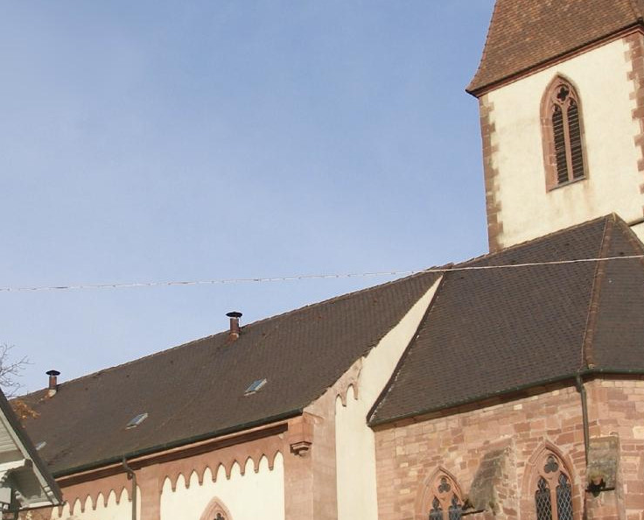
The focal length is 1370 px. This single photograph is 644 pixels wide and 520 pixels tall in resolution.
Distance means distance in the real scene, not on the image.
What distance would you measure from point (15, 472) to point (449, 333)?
11.2m

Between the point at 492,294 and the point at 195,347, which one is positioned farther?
the point at 195,347

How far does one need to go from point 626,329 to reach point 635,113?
6.44 meters

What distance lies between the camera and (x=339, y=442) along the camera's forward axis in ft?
78.0

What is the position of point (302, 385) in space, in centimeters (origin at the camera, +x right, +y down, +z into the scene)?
(-35, 226, 2469)

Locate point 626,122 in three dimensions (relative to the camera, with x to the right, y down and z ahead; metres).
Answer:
(6.14, -2.77, 27.89)

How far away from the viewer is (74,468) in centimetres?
2747

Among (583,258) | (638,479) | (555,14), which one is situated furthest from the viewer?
(555,14)

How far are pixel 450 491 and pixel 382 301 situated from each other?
5783 millimetres

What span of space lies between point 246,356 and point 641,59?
33.5 feet

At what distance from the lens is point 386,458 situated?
24.3 metres

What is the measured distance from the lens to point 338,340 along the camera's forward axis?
1050 inches

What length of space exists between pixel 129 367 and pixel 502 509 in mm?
14450

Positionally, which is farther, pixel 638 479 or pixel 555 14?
pixel 555 14

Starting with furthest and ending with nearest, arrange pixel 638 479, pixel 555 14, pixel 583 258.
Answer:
pixel 555 14 > pixel 583 258 > pixel 638 479

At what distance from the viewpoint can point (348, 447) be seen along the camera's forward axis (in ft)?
78.6

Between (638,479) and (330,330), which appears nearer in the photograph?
(638,479)

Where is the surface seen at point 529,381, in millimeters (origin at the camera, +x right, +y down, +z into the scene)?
(3385, 1975, 22418)

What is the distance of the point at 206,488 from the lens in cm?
2491

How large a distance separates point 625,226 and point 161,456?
9.91 meters

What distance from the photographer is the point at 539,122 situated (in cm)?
2960

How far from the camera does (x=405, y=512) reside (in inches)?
930

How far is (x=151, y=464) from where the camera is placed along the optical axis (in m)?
26.1
